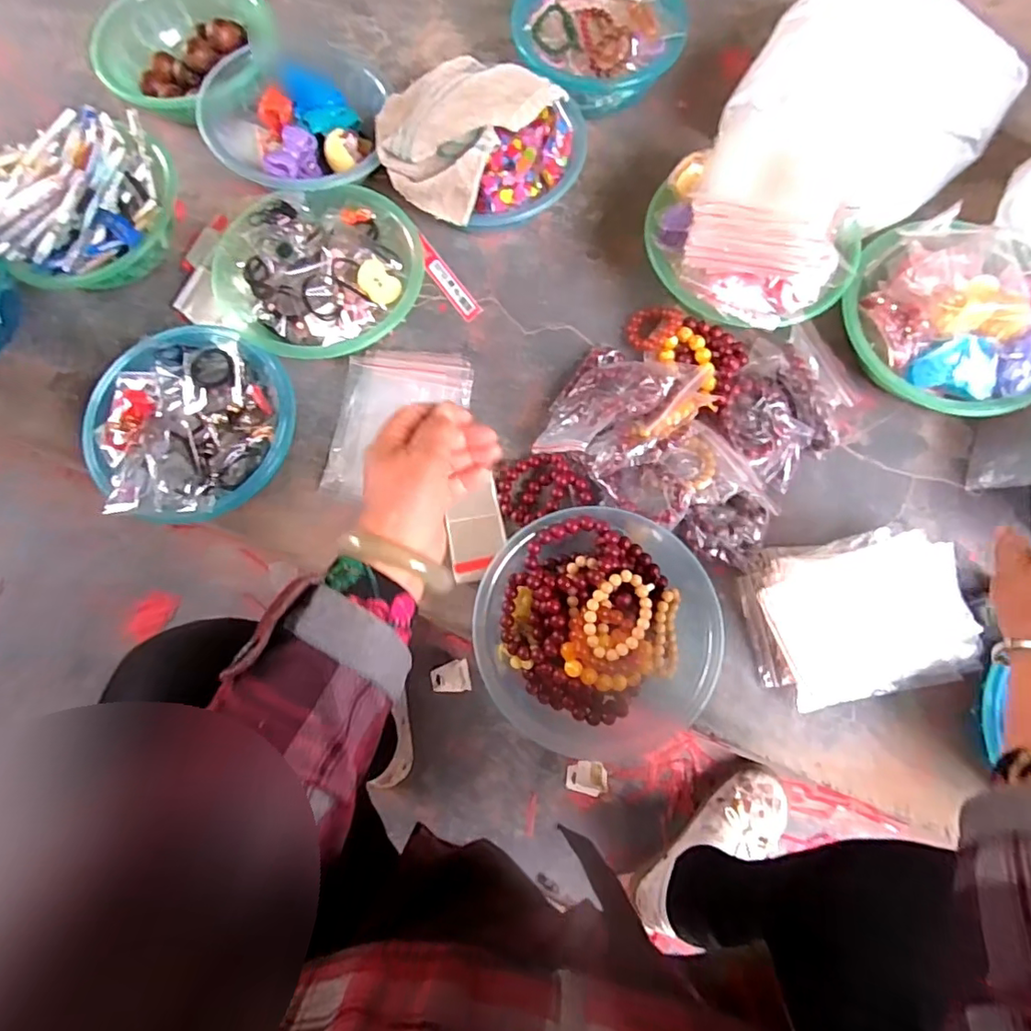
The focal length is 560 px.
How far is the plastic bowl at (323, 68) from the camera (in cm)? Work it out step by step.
Endpoints: (195, 103), (384, 103)
True span ≈ 24.5 cm
Span in pixels = 384 - 195 = 189 px
Depth = focal length · true span / span in pixels = 560 · 24.5 / 189 = 72.6 cm
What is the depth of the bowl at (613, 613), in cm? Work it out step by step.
Endpoints: (603, 507), (603, 764)
True span ≈ 25.9 cm
Span in pixels = 764 - 507 = 257 px
Depth = focal length · true span / span in pixels = 560 · 25.9 / 257 = 56.4 cm
